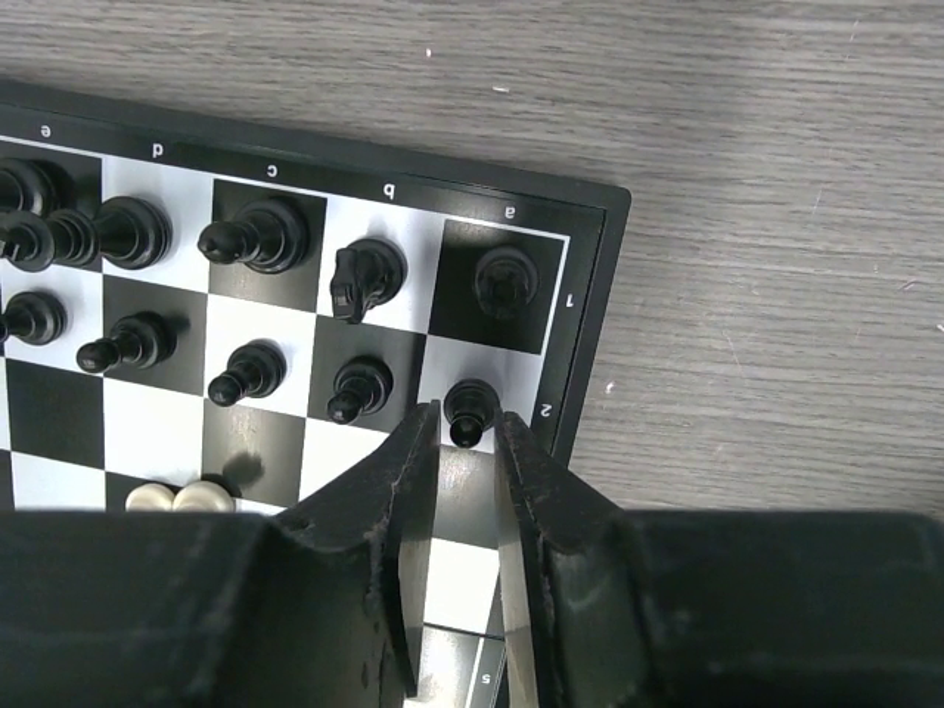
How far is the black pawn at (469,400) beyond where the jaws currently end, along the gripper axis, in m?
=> 0.008 m
